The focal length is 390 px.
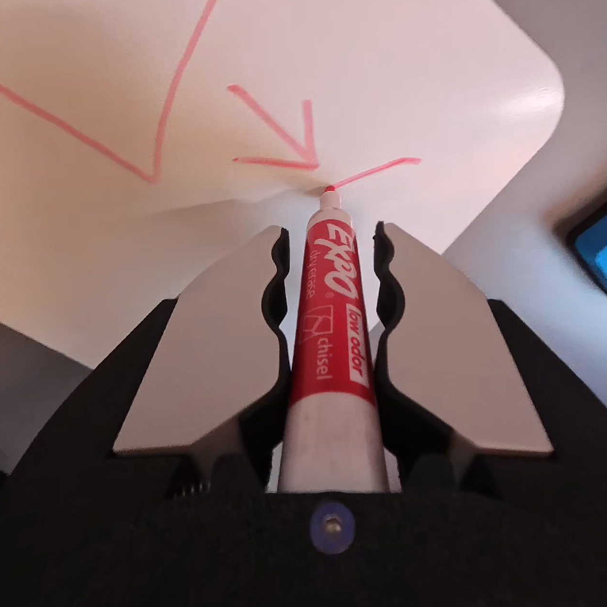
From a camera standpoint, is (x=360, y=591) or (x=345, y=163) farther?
(x=345, y=163)

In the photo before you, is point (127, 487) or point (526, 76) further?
point (526, 76)

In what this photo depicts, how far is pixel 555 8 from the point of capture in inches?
4.61

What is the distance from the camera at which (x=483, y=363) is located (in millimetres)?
76

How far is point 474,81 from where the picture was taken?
0.130 metres

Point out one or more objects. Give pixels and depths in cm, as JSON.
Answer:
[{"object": "red marker", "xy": [333, 318], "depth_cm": 8.6}]

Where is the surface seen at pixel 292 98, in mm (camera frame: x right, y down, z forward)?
(-4, -78, 138)

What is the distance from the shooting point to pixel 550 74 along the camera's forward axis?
0.126 m

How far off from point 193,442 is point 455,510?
0.134 ft

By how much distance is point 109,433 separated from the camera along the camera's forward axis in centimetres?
7.0

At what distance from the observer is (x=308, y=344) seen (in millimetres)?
83

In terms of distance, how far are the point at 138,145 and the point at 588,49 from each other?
0.568 feet

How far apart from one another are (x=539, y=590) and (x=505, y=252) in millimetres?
143

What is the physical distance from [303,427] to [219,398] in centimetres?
1.6

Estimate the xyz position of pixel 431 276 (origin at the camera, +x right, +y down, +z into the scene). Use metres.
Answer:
(0.034, -0.008, 0.099)

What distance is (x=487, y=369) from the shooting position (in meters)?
0.075

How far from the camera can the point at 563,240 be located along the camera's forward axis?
0.518 ft
